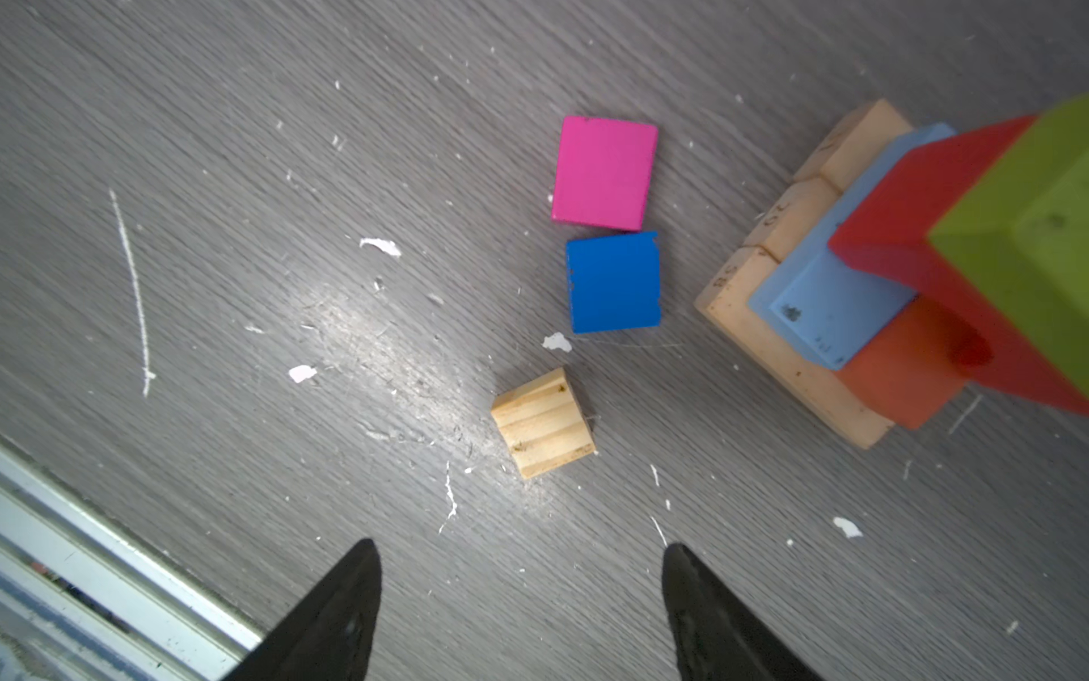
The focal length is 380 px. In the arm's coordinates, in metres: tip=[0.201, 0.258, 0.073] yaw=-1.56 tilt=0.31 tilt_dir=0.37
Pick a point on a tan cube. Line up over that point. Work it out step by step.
Tan cube: at (543, 424)
Where the gripper would land: (536, 466)
Offset right in the picture ≈ 0.002 m
Offset up in the picture ≈ 0.016 m
Picture right, in the arm's axes = (cos(yaw), sin(yaw)) = (cos(-1.56), sin(-1.56)) = (0.011, -1.000)
Picture up, in the arm's axes = (-sin(yaw), cos(yaw)) = (1.000, 0.011)
Move = offset right * picture right + offset up * picture up = 0.002 * (0.011, -1.000) + 0.016 * (1.000, 0.011) = (0.016, -0.002) m
Goal = tip + move = (0.201, 0.258) + (0.016, -0.002) = (0.217, 0.256) m
Distance to move = sqrt(0.016^2 + (-0.002)^2) = 0.016 m
Lined up to begin with (within 0.02 m)? 0.016 < 0.02, so yes
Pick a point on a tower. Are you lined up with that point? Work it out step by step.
Tower: at (826, 307)
Where the gripper would land: (536, 466)
Offset right in the picture ≈ 0.084 m
Offset up in the picture ≈ 0.056 m
Picture right, in the arm's axes = (cos(yaw), sin(yaw)) = (cos(-1.56), sin(-1.56)) = (0.011, -1.000)
Picture up, in the arm's axes = (-sin(yaw), cos(yaw)) = (1.000, 0.011)
Move = offset right * picture right + offset up * picture up = 0.084 * (0.011, -1.000) + 0.056 * (1.000, 0.011) = (0.057, -0.083) m
Goal = tip + move = (0.201, 0.258) + (0.057, -0.083) = (0.258, 0.175) m
Distance to move = sqrt(0.057^2 + (-0.083)^2) = 0.101 m
Lined up (within 0.02 m)? 0.101 >= 0.02, so no
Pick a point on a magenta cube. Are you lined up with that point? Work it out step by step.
Magenta cube: at (605, 171)
Where the gripper would land: (536, 466)
Offset right in the picture ≈ 0.022 m
Offset up in the picture ≈ 0.094 m
Picture right, in the arm's axes = (cos(yaw), sin(yaw)) = (cos(-1.56), sin(-1.56)) = (0.011, -1.000)
Picture up, in the arm's axes = (-sin(yaw), cos(yaw)) = (1.000, 0.011)
Move = offset right * picture right + offset up * picture up = 0.022 * (0.011, -1.000) + 0.094 * (1.000, 0.011) = (0.094, -0.021) m
Goal = tip + move = (0.201, 0.258) + (0.094, -0.021) = (0.295, 0.237) m
Distance to move = sqrt(0.094^2 + (-0.021)^2) = 0.096 m
Lined up (within 0.02 m)? 0.096 >= 0.02, so no
